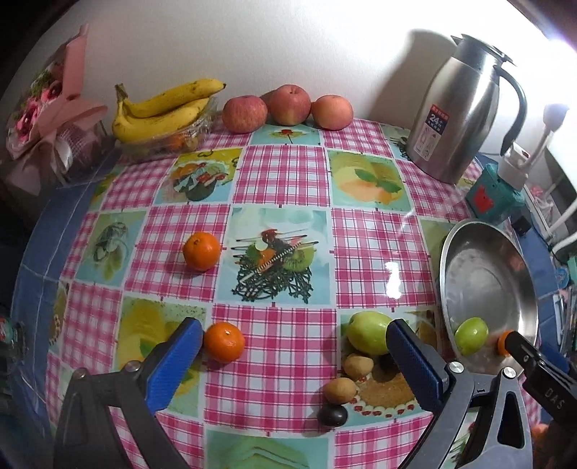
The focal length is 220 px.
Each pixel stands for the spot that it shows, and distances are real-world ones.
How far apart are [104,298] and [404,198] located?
1.403ft

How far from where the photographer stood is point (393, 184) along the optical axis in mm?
292

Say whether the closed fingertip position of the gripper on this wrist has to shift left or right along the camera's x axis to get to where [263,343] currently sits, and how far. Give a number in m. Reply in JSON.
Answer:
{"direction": "left", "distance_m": 0.027}

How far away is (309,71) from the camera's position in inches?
12.02

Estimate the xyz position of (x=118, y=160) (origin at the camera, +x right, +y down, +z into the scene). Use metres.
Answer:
(-0.364, -0.195, 0.326)

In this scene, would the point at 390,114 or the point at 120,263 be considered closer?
the point at 120,263

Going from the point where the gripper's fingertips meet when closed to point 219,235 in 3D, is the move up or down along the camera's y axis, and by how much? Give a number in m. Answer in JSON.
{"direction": "up", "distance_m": 0.056}

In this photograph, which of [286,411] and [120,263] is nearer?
[286,411]

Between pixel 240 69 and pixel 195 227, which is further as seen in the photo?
pixel 240 69

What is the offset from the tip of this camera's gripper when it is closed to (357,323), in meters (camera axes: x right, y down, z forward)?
(0.056, 0.024, 0.046)

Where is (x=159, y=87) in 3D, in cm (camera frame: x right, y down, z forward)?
(-27.4, -34.3, 29.6)

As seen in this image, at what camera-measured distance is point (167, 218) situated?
0.26 metres

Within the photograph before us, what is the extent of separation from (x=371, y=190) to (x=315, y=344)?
0.21m

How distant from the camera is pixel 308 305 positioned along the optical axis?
8.38 inches

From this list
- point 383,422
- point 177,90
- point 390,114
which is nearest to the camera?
point 383,422

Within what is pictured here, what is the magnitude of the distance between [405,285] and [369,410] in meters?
0.14

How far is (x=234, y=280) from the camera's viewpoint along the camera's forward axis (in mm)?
223

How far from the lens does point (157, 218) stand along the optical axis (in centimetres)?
25.6

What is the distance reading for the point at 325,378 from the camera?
0.592ft

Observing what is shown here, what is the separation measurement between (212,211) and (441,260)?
277 millimetres

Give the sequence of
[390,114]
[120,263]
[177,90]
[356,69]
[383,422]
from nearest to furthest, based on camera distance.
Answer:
[383,422]
[120,263]
[177,90]
[356,69]
[390,114]

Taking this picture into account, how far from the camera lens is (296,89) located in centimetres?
31.3

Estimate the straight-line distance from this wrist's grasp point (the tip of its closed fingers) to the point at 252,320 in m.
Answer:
0.09

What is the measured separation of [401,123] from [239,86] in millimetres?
348

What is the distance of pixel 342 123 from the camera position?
33.3 cm

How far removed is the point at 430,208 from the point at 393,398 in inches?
10.14

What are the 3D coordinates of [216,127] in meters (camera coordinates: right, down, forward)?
(-0.146, -0.243, 0.359)
